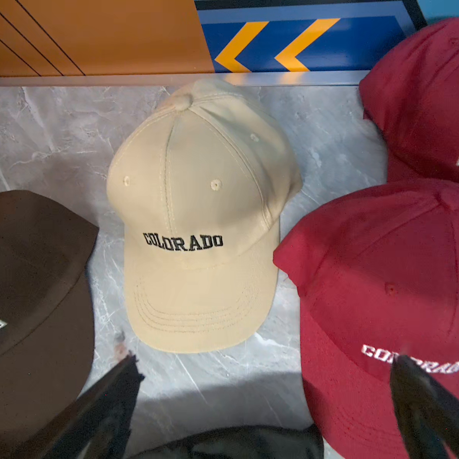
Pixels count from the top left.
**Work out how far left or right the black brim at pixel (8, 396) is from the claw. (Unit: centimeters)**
Roughly 24.5 centimeters to the left.

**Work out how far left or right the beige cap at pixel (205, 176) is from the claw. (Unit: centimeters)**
Roughly 5.1 centimeters to the left.

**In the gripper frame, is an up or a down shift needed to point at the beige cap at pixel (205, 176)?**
The gripper should go up.

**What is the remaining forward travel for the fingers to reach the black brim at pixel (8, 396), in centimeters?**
Something like 8.6 centimeters.

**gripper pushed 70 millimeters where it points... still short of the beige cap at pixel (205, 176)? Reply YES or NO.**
YES

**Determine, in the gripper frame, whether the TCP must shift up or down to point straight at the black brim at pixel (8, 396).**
It's down in the gripper's frame.

